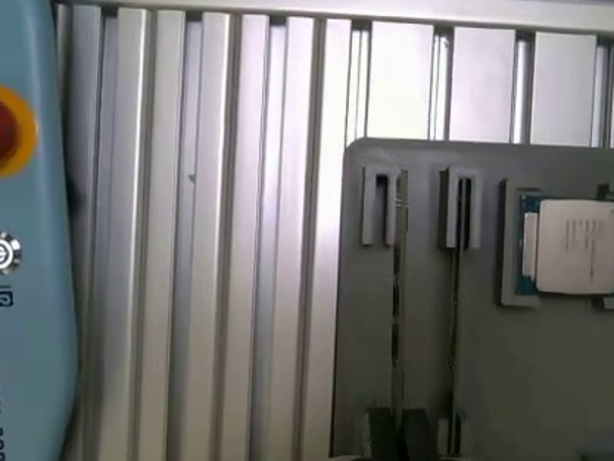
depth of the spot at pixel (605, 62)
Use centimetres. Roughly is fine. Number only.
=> 28
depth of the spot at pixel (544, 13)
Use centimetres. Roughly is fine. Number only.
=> 27
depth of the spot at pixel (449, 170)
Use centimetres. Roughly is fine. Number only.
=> 25
